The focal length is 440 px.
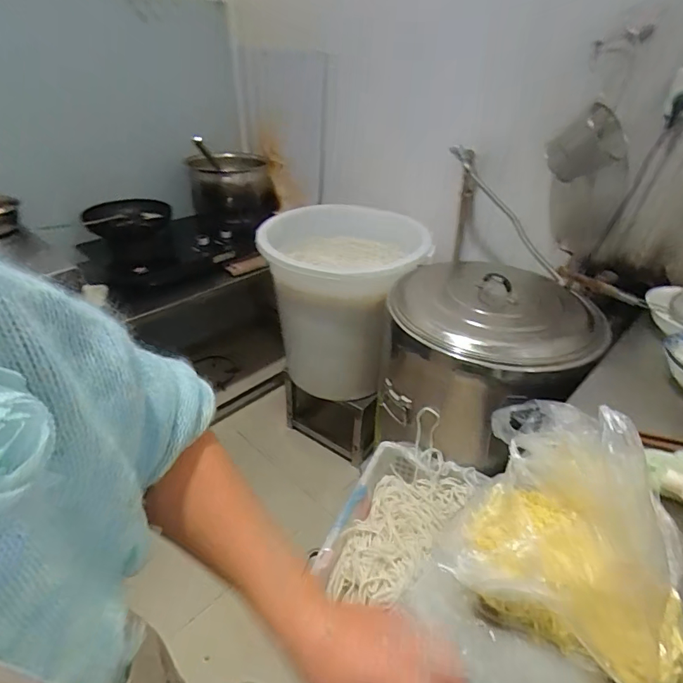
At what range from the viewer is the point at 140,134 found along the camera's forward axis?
1483 mm

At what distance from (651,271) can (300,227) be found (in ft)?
3.289

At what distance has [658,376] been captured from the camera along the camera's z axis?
2.790ft

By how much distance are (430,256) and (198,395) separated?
40.99 inches

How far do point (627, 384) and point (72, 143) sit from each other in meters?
1.850

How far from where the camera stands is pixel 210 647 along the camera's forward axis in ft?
3.737

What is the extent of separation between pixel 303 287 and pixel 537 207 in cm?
63.9

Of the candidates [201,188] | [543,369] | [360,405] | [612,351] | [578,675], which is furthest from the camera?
[201,188]

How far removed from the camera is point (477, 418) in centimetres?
95.7

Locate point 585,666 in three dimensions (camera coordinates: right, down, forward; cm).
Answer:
(24.7, 32.9, 44.7)

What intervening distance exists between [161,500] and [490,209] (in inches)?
46.96

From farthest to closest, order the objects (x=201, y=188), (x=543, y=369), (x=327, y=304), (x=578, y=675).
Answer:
(x=201, y=188) > (x=327, y=304) > (x=543, y=369) > (x=578, y=675)

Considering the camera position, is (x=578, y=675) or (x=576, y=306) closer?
(x=578, y=675)

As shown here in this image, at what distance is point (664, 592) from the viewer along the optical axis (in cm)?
41.4

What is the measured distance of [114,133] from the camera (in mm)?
1503

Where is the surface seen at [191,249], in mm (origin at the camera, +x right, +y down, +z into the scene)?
(-541, -331, 1591)

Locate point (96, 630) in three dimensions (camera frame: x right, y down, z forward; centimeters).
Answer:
(-12.0, 14.1, 21.6)

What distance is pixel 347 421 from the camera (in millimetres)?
1652

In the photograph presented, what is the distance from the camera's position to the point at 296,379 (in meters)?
1.547

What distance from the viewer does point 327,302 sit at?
4.109ft

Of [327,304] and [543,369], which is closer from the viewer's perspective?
[543,369]

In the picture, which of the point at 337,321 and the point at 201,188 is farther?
the point at 201,188

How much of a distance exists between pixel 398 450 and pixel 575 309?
0.518 m
